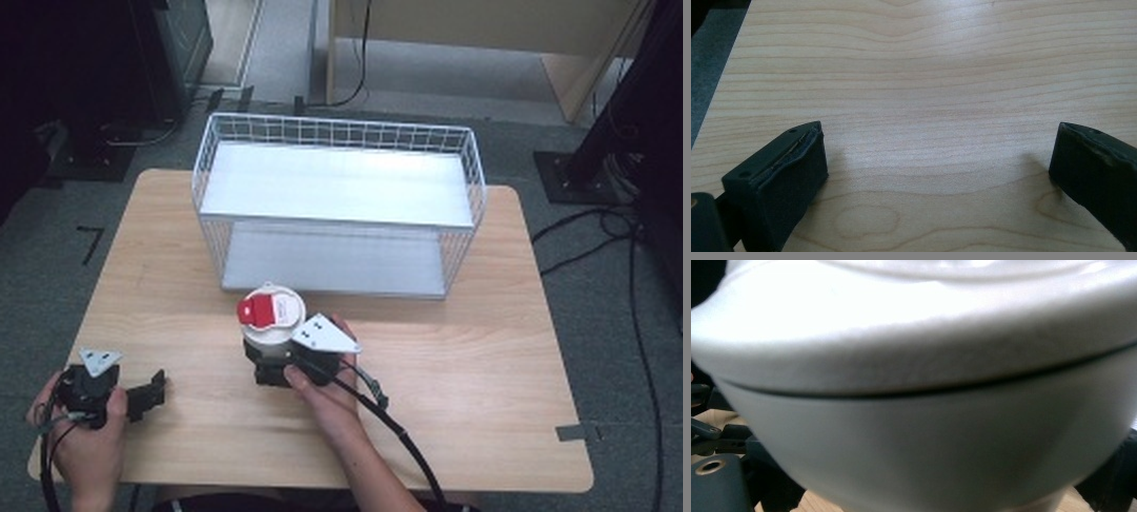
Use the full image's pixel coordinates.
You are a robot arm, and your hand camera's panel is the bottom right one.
The distance from the surface at x=702, y=431 to the surface at x=742, y=430 is 1.0 inches.
The z-distance from the camera to the surface at x=742, y=430 is 7.3 inches.
From the surface at x=704, y=449 to the surface at x=712, y=451 it is 0.3 inches.
Relative to the camera, the surface at x=702, y=431 sits at a depth of 6.5 inches.
